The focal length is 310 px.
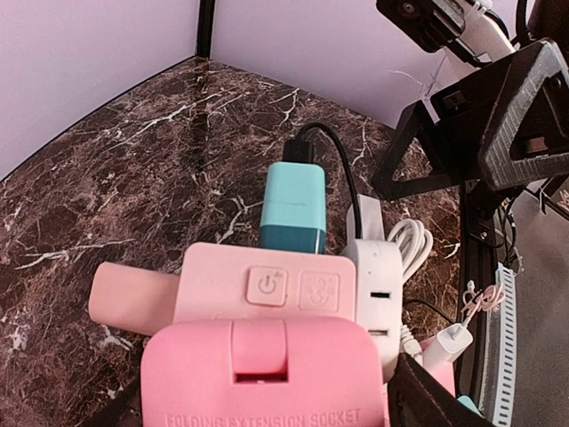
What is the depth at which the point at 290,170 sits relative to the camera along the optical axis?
5.23 inches

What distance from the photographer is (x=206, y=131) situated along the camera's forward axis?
506 millimetres

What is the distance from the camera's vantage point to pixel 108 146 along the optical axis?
442 millimetres

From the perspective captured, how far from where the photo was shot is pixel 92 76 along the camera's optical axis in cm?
47.9

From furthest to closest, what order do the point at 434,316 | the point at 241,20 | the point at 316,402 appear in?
the point at 241,20
the point at 434,316
the point at 316,402

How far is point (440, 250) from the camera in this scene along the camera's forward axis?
16.82 inches

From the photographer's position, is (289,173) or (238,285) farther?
(289,173)

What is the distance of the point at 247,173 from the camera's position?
1.494 ft

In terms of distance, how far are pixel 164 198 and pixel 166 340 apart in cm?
35.0

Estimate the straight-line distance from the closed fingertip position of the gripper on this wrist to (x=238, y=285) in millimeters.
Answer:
35

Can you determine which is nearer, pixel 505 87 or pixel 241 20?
pixel 505 87

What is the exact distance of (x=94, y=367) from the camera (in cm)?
24.2

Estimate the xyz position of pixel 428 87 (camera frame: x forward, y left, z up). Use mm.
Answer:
(608, -354, 295)

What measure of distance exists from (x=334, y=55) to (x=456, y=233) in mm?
487

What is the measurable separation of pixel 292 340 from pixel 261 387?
0.049 feet

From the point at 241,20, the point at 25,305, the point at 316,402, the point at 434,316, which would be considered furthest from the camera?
the point at 241,20

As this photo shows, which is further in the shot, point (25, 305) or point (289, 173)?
point (25, 305)

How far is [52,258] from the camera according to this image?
0.997 feet

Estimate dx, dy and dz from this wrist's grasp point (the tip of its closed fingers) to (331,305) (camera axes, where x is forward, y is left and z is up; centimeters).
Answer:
(0.0, -1.5, 2.5)

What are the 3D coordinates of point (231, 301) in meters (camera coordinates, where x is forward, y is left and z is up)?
(0.093, 0.014, -0.027)

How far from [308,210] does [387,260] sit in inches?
1.55

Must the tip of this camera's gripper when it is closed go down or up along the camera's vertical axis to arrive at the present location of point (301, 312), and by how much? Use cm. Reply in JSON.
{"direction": "up", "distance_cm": 2.3}

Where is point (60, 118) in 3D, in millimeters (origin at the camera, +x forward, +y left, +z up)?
(453, 404, 179)

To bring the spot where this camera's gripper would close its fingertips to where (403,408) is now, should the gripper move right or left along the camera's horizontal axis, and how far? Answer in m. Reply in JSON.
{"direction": "right", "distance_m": 0.038}

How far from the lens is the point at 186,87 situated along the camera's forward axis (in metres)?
0.598

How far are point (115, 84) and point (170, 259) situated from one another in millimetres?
443

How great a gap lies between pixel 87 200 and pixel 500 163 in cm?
44.5
